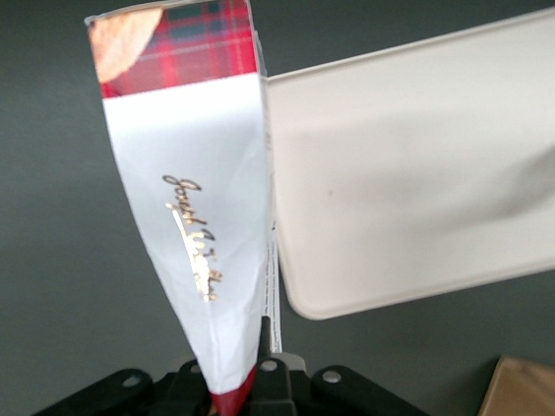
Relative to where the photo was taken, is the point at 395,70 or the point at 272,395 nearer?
the point at 272,395

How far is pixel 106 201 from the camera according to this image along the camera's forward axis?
1.326 ft

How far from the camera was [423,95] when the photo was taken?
391 mm

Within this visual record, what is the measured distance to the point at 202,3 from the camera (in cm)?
8.5

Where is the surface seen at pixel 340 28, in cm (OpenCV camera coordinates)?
(6.2, -17.8, 37.8)

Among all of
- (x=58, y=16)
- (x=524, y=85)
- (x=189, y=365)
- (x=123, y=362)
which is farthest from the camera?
(x=123, y=362)

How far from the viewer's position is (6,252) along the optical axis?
1.350ft

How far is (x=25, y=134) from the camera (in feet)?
1.273

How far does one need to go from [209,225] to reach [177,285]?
18mm

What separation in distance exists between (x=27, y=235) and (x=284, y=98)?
31.6 cm

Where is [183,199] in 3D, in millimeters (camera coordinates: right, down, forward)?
(-23, -2, 92)

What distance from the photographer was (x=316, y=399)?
10.7 centimetres

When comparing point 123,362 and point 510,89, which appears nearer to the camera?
point 510,89

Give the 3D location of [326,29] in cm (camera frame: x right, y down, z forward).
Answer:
(4.8, -17.7, 37.8)

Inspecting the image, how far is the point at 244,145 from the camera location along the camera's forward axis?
90mm

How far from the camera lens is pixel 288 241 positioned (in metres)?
0.416

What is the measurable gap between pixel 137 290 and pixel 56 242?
0.335 feet

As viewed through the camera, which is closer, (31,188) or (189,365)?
(189,365)

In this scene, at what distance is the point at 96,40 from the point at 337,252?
361 mm

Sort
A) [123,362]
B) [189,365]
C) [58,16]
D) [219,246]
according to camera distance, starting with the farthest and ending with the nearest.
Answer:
[123,362] → [58,16] → [189,365] → [219,246]

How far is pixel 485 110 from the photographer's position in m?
0.396

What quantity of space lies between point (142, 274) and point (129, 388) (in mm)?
337

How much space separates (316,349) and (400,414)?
1.214ft
